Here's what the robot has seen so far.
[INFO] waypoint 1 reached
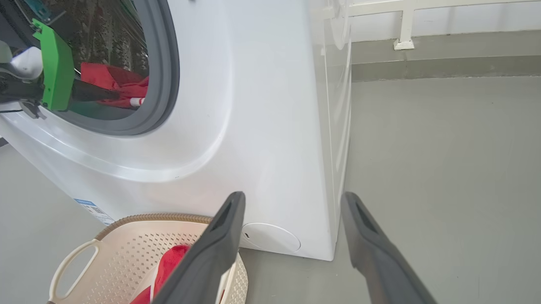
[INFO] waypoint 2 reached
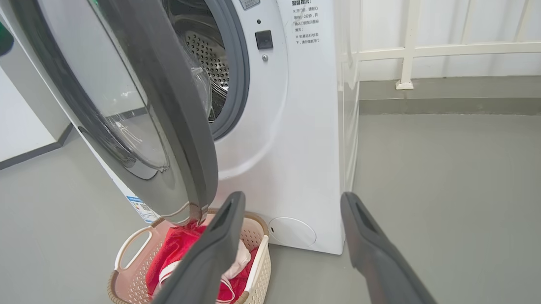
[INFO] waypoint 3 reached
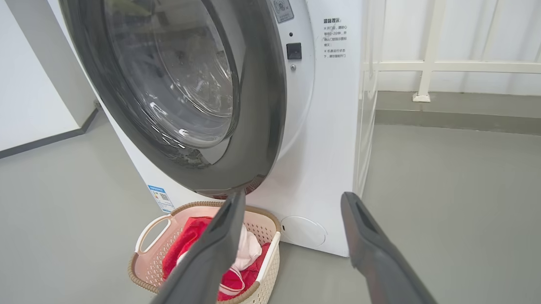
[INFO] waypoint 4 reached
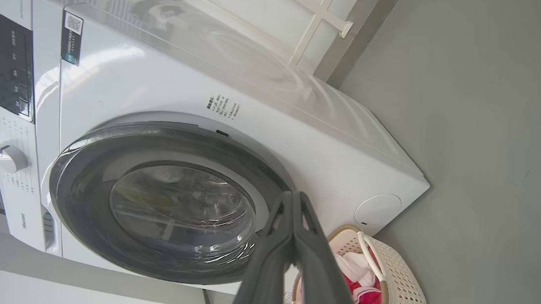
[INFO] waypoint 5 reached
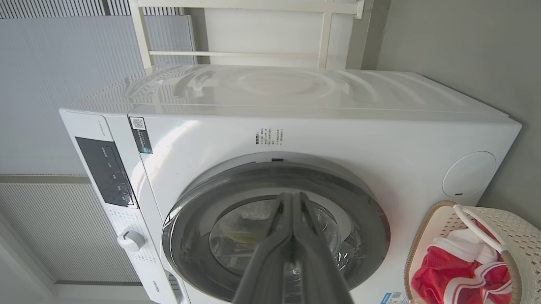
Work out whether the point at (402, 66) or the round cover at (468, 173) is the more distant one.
The point at (402, 66) is deeper.
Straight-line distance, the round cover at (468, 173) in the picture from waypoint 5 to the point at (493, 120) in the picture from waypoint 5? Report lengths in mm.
The distance is about 100 millimetres.
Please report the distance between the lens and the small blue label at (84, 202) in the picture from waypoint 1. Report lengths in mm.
528 millimetres or so.
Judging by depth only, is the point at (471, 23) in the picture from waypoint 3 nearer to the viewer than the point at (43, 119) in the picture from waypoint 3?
yes
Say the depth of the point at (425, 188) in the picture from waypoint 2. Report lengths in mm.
That's 591 millimetres.
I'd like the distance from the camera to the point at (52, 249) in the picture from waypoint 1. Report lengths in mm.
Depth: 596 millimetres.
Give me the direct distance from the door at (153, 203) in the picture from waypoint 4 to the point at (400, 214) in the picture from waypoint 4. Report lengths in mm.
Roughly 528 millimetres in a straight line.
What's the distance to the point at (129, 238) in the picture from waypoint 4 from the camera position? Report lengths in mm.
Depth: 531 millimetres.
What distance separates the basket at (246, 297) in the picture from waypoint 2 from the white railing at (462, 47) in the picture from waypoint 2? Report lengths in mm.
Roughly 1052 millimetres.
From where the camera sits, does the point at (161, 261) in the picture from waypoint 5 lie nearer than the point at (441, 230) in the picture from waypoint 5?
no
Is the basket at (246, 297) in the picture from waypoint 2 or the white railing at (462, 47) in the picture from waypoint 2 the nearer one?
The basket is nearer.
